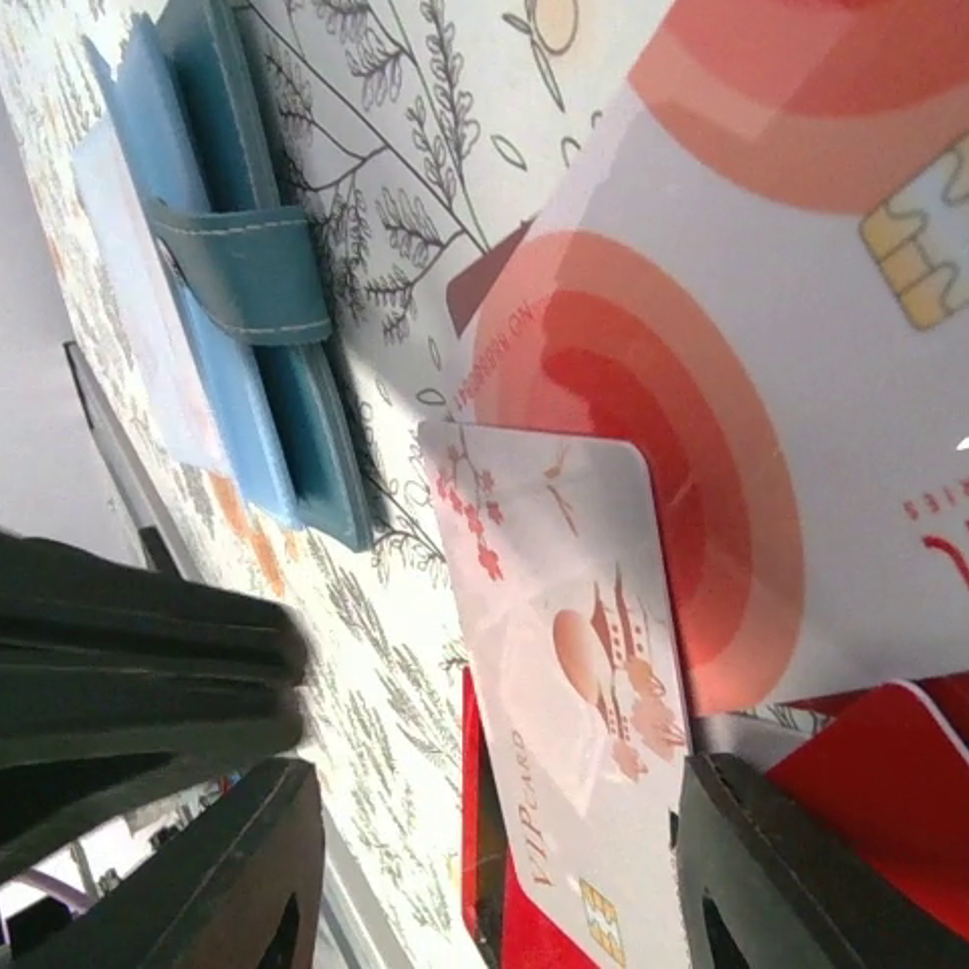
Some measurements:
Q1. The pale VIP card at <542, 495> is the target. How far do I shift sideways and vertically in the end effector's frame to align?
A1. right: 0.1 inches and up: 1.0 inches

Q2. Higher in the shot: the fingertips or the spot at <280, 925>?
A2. the fingertips

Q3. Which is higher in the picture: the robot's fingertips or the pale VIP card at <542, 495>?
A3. the pale VIP card at <542, 495>

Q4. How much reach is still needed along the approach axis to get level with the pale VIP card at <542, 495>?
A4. 1.0 inches

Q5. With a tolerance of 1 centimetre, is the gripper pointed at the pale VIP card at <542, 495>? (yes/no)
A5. no

